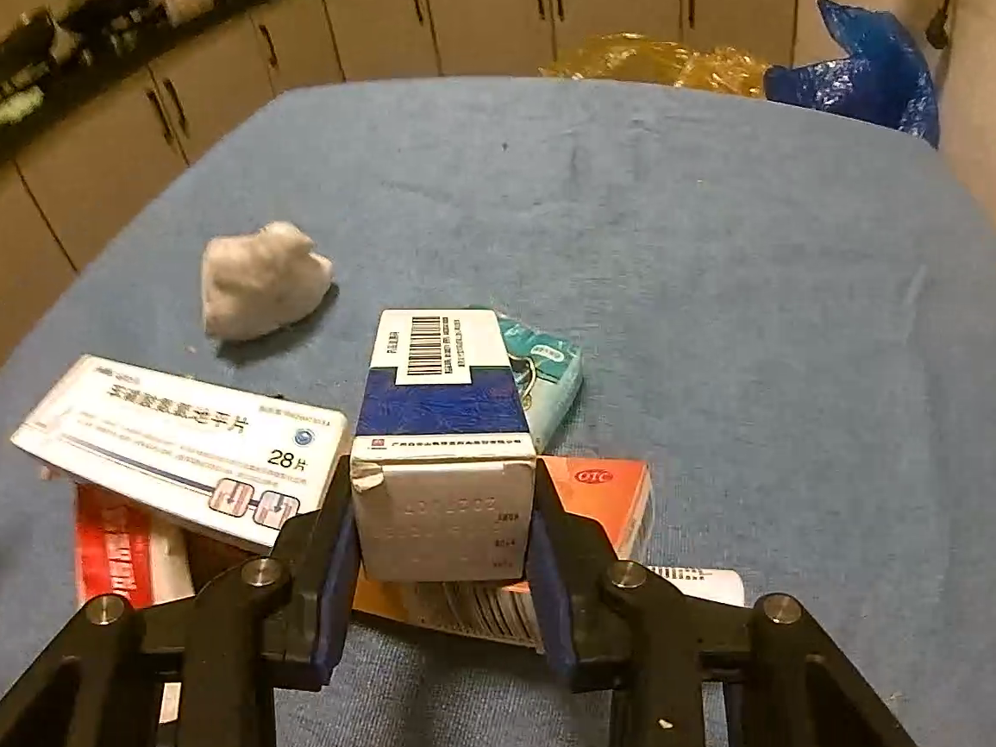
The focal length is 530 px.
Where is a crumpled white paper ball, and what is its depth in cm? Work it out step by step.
Position in the image: (262, 283)
Endpoints: (251, 232), (278, 331)
Size in the image = √((278 − 251)² + (331 − 232)²) = 103 px
Actual size ≈ 4.8 cm
Distance = focal length × actual size ÷ size in the image = 530 × 4.8 ÷ 103 = 24.7 cm
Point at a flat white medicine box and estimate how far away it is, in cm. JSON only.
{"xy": [189, 438], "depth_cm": 14.3}
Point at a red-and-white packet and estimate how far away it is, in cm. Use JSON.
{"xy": [120, 550], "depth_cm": 14.2}
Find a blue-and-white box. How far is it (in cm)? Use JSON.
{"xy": [443, 412], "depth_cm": 10.7}
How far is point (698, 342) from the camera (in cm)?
21.1
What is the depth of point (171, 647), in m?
0.062
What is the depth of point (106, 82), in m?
0.832
